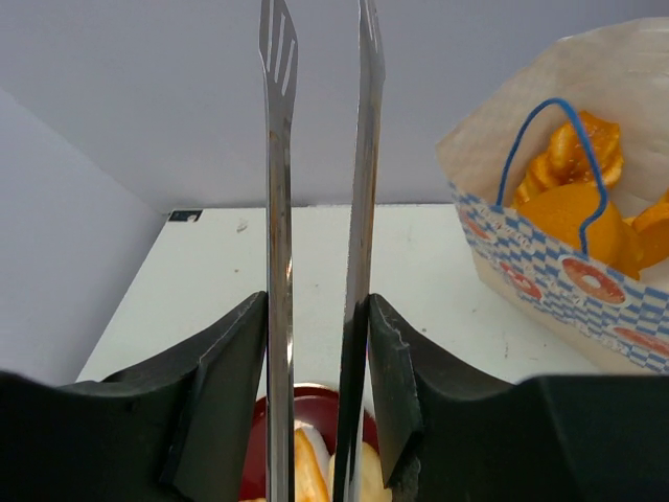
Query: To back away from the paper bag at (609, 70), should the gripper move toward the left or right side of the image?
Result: left
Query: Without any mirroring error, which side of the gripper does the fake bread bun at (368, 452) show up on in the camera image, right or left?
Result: right
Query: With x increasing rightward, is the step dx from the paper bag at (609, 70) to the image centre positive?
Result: no
